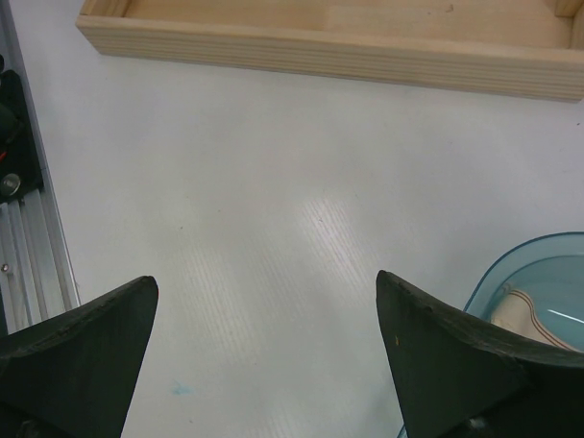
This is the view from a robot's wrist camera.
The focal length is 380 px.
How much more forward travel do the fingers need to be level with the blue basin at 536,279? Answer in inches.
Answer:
2.8 in in the pointing direction.
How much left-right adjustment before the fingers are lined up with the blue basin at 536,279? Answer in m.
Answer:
Something like 0.197 m to the right.
